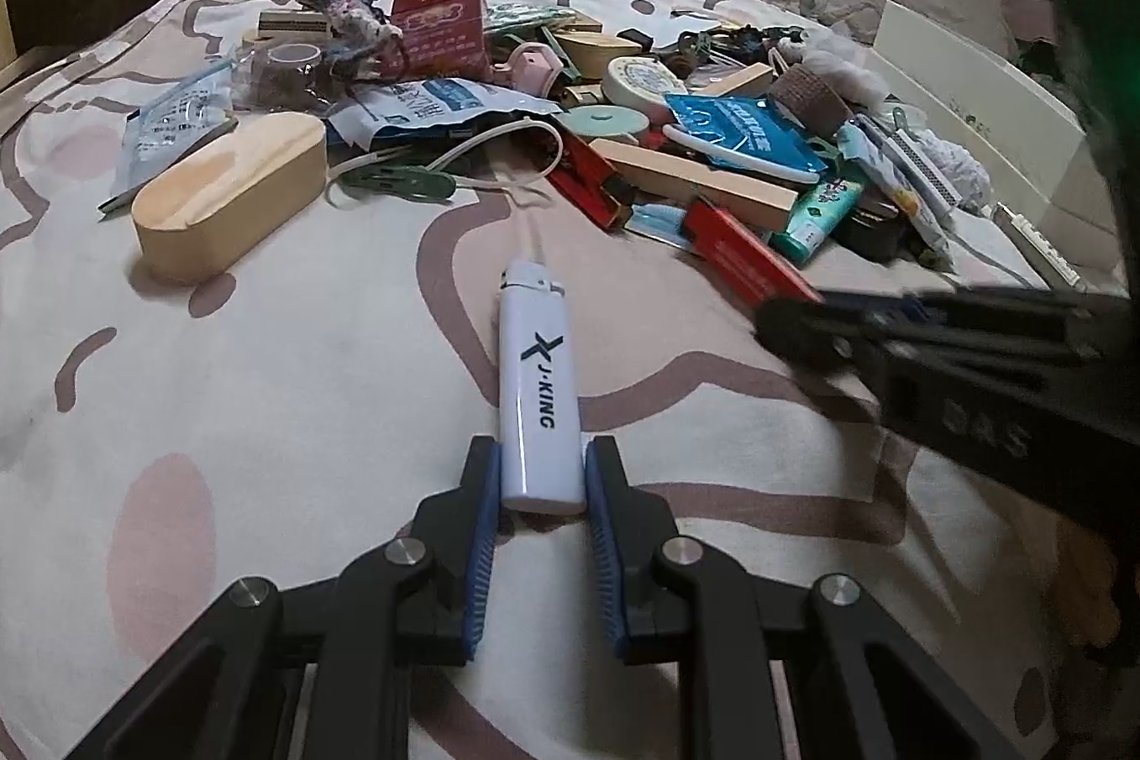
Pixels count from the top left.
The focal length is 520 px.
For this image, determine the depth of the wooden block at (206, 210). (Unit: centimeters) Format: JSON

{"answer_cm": 13.2}

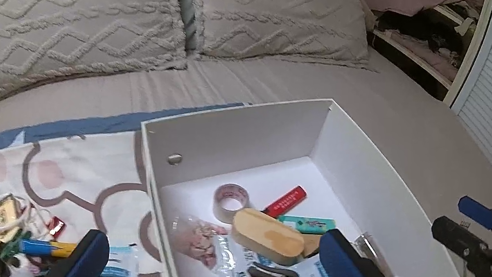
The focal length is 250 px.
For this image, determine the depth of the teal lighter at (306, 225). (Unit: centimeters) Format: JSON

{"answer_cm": 29.2}

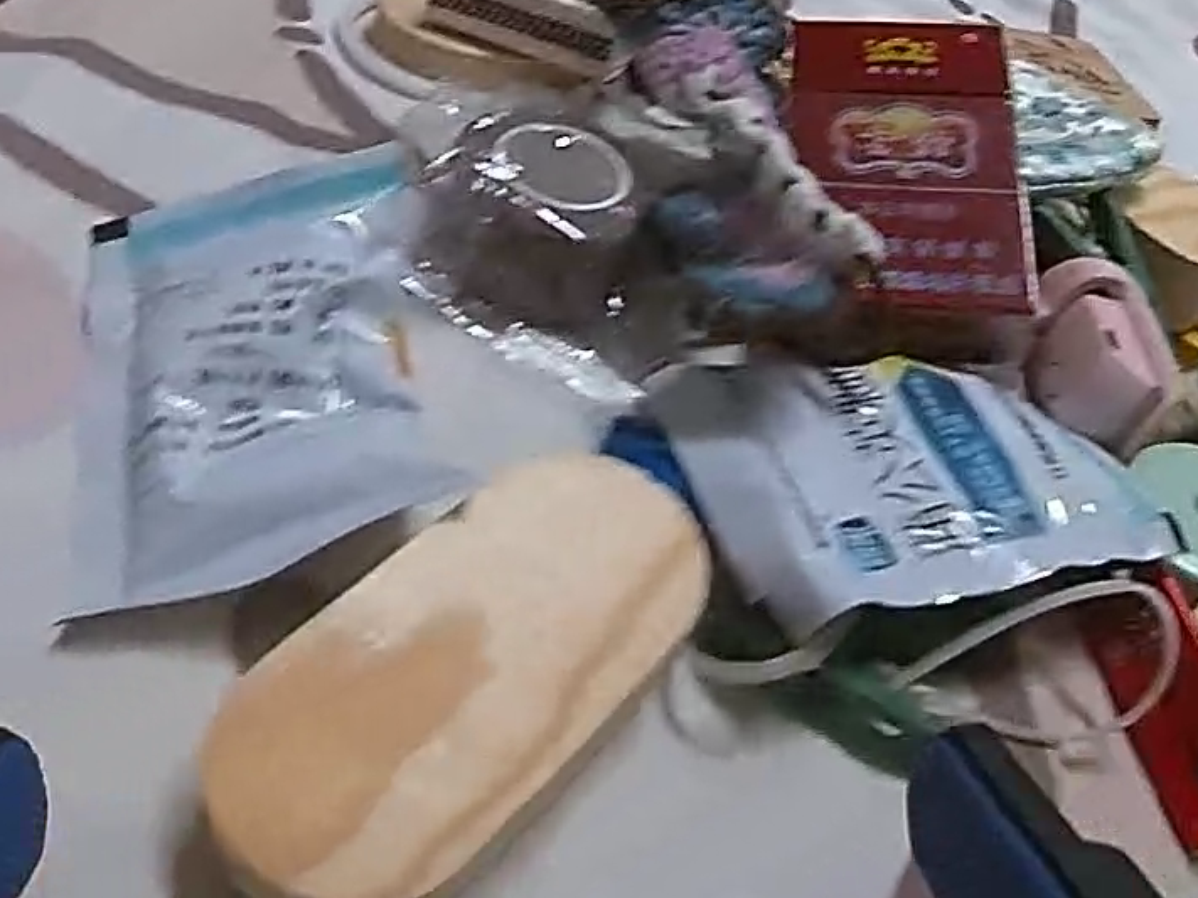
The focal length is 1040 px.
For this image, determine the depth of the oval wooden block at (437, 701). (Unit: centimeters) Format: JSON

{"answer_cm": 13.0}

